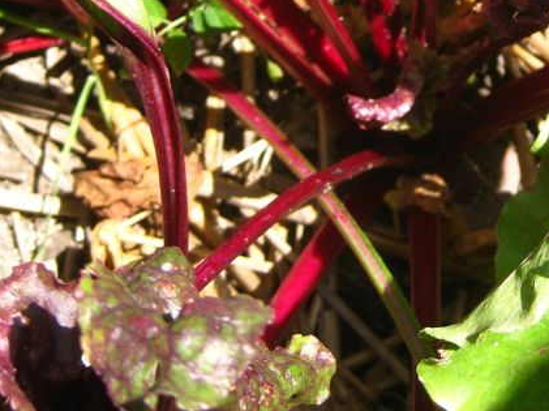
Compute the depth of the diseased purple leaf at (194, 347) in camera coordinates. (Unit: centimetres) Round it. 40
